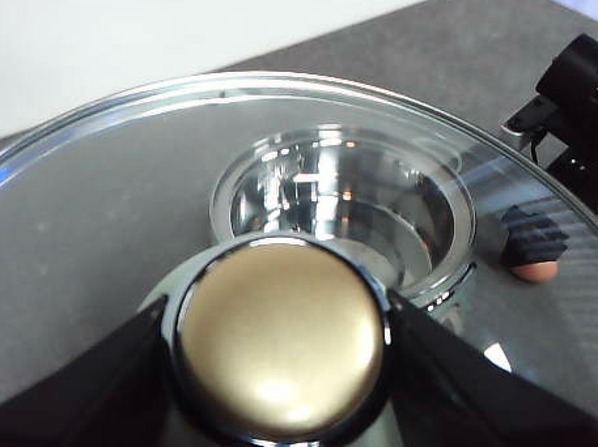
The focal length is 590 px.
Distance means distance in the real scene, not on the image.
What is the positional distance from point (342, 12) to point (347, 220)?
578 mm

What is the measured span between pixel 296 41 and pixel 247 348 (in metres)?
0.96

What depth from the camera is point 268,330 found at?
104mm

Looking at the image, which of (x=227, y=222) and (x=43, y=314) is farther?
(x=43, y=314)

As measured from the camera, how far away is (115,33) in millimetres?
810

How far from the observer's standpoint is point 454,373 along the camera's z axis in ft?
0.31

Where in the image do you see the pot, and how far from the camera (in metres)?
(340,205), 0.560 metres

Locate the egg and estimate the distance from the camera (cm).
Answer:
[533,267], 61.2 cm

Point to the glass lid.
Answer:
(47, 256)

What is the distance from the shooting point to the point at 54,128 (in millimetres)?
199

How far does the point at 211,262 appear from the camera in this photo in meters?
0.11

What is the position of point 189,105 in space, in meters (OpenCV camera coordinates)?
(-0.044, -0.047, 0.232)

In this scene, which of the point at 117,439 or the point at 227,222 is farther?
the point at 227,222

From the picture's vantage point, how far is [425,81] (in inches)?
35.72

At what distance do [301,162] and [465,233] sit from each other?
159mm

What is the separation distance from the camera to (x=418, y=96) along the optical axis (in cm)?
87.9

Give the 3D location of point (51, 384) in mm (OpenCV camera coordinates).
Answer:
(-37, 24, 91)

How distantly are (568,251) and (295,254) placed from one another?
0.14 m

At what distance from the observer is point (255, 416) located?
0.318 ft

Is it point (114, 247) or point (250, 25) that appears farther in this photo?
point (250, 25)
